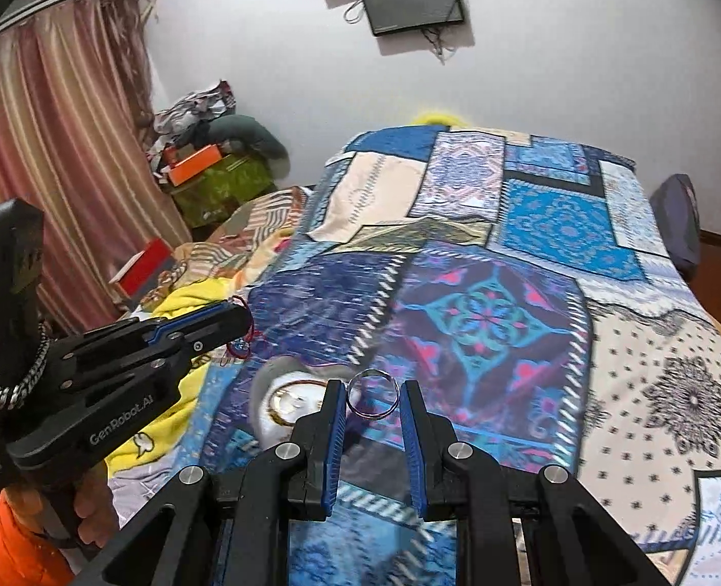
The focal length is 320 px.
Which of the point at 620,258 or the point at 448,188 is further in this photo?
the point at 448,188

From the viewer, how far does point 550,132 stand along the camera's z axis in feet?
3.490

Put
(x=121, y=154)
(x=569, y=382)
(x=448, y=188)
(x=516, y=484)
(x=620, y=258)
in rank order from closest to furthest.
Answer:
(x=516, y=484) < (x=569, y=382) < (x=620, y=258) < (x=448, y=188) < (x=121, y=154)

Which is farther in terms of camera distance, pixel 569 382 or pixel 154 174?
pixel 154 174

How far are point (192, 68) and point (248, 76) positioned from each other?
1.563 feet

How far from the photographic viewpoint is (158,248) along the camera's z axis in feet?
3.652

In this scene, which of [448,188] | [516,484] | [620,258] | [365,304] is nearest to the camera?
[516,484]

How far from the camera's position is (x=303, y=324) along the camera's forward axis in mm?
336

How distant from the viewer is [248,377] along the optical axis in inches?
12.00

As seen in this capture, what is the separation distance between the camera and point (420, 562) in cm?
14.4

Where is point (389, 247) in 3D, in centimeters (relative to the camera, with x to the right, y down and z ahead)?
(3.6, -5.8, 39.6)

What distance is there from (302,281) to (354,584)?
1.064 feet

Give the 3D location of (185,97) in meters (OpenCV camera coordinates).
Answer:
(-0.977, -1.112, 1.320)

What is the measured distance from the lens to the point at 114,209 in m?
1.365

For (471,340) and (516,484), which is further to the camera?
(471,340)

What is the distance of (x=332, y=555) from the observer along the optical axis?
160 millimetres

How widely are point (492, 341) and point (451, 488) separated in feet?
0.693

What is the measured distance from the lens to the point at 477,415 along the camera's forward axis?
230 mm

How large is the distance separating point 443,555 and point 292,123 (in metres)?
1.810

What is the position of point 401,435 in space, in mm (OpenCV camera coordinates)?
(32, 112, 230)

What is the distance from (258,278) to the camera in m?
0.518

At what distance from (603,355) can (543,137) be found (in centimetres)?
65.2
